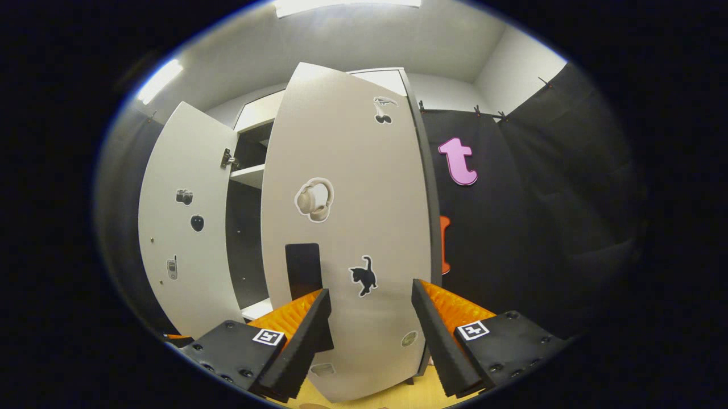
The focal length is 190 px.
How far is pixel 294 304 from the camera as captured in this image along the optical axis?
0.364 feet

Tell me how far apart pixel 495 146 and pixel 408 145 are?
0.85m

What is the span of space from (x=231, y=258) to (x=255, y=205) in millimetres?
219

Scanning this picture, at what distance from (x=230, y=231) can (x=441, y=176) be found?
2.828 ft

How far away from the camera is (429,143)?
0.82m

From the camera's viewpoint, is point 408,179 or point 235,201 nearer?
point 408,179

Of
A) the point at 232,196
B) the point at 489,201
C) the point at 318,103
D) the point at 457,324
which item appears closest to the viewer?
the point at 457,324

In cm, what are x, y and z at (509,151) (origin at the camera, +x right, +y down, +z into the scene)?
(83.6, -37.7, 75.2)

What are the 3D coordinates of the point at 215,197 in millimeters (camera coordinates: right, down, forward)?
(-374, -33, 342)

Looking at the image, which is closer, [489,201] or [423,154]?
[423,154]

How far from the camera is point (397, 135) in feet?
0.98

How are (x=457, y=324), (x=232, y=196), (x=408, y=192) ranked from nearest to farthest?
(x=457, y=324)
(x=408, y=192)
(x=232, y=196)

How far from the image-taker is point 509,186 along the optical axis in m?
0.72

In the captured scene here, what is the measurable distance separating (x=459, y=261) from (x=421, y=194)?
2.016ft

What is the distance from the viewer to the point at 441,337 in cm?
6.4

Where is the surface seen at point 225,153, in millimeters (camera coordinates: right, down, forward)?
(-374, -169, 362)

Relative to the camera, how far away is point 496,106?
116.6cm

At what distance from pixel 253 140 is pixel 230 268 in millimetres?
452

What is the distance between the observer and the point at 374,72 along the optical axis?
373 mm

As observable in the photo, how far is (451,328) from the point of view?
0.07 metres

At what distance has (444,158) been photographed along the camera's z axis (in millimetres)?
799

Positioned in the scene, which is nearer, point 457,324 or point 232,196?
point 457,324

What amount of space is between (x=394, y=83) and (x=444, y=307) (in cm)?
51.7
